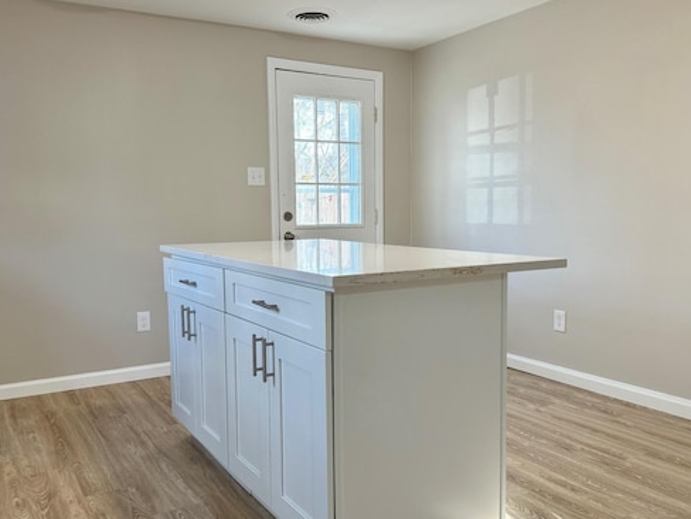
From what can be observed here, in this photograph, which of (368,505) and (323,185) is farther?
(323,185)

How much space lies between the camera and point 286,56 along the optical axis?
404cm

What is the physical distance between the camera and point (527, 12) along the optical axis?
142 inches

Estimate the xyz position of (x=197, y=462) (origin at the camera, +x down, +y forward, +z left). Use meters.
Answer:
(0.81, 2.45, 0.59)

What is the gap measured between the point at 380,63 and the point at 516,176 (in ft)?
4.51

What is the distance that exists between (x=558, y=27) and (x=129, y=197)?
261 cm

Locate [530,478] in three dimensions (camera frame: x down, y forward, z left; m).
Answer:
(0.81, 2.28, -0.69)

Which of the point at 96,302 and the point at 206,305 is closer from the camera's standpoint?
the point at 206,305

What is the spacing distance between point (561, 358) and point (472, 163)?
1.36 m

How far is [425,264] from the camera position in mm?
1640

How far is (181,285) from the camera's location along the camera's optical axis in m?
2.57

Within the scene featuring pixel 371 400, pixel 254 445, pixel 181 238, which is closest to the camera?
pixel 371 400

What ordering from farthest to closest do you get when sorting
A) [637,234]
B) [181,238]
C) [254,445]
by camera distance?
[181,238]
[637,234]
[254,445]

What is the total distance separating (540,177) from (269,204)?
1.69 metres

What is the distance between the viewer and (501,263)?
5.49 ft

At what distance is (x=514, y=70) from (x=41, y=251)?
2907mm

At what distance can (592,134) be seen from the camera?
3.27 meters

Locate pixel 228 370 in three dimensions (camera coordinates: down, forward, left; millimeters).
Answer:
(387, 2145, 406)

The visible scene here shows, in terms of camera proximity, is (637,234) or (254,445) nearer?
(254,445)

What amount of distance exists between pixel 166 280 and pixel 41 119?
1338 mm

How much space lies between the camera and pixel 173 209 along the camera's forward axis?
3738mm

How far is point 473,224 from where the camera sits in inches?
160

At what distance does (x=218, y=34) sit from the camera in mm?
3816
